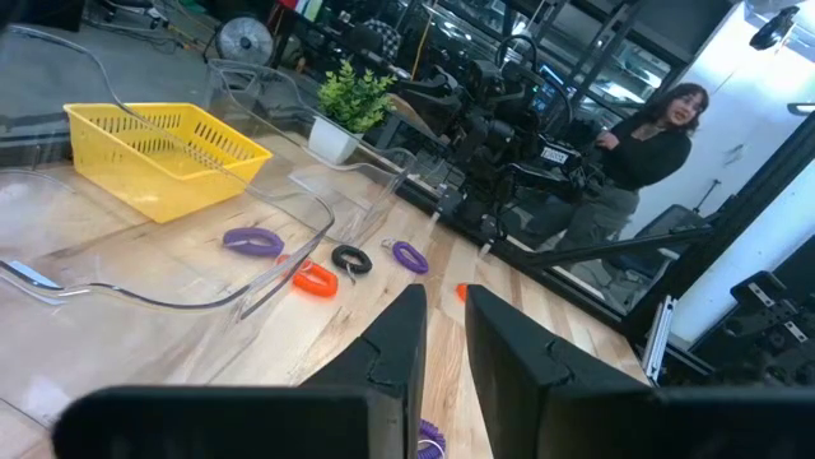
> Which sits nearest the claw tips: the purple keychain at pixel (238, 237) or the purple coil at pixel (428, 431)?
The purple coil
> How big is the gap between the gripper tips and the black spring keychain at pixel (354, 268) in mm?
359 millimeters
> In which direction and by how much should the end effector translate sideways to align with the orange spring keychain at pixel (324, 288) in mm?
Left 95 millimeters
> How deep is the orange spring keychain at pixel (324, 288) relative to the fingertips, in the gripper's pointing direction in mm?
261 millimeters
